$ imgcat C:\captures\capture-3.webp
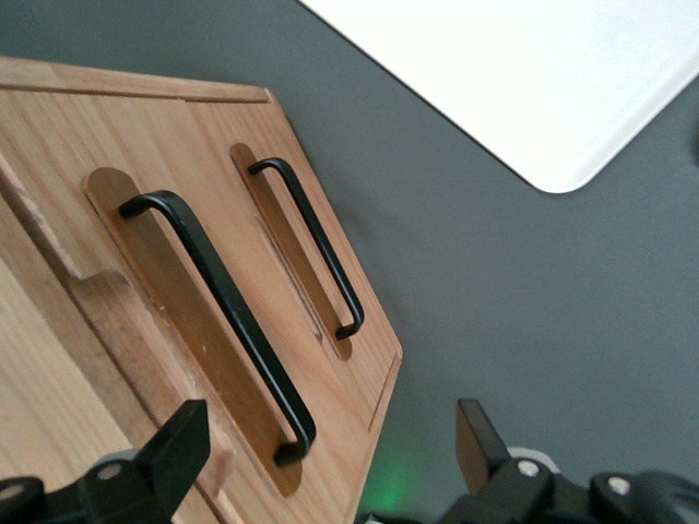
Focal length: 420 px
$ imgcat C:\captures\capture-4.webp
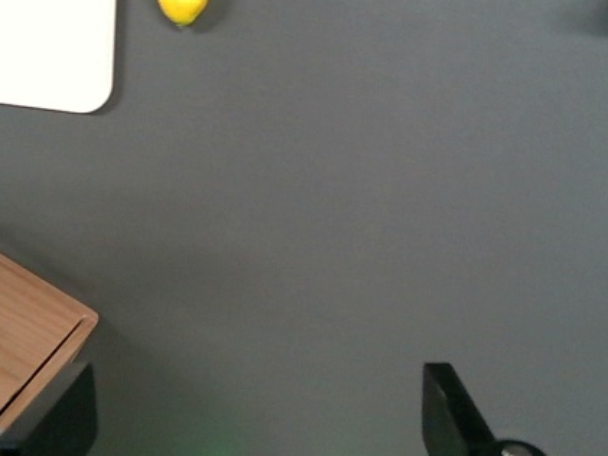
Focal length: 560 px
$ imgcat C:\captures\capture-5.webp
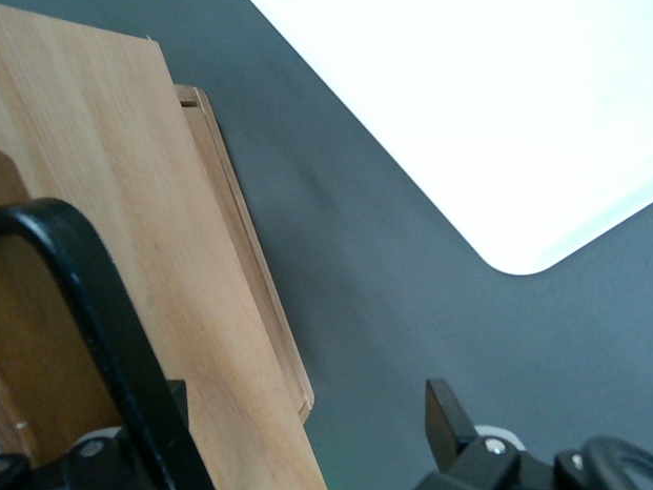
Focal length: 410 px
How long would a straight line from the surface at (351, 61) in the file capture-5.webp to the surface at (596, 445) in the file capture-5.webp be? ~0.298 m
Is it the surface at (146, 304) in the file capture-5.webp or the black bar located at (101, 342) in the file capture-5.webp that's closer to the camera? The black bar located at (101, 342) in the file capture-5.webp, it seems.
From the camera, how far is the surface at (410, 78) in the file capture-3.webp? Looks like 0.405 m.
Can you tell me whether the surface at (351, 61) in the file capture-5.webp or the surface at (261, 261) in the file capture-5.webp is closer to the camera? The surface at (351, 61) in the file capture-5.webp.
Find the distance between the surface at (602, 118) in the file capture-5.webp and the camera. Approximately 0.272 m.
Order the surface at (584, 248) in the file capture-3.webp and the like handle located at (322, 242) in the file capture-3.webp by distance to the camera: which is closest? The like handle located at (322, 242) in the file capture-3.webp is nearer the lens.
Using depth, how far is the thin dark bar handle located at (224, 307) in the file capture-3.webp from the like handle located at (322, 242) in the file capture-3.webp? About 0.148 m, straight-line.
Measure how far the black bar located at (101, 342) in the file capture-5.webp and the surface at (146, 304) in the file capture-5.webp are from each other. Best guess: 0.063 m.
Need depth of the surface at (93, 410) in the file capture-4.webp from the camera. About 0.143 m from the camera.
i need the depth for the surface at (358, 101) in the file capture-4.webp The depth is 0.594 m.
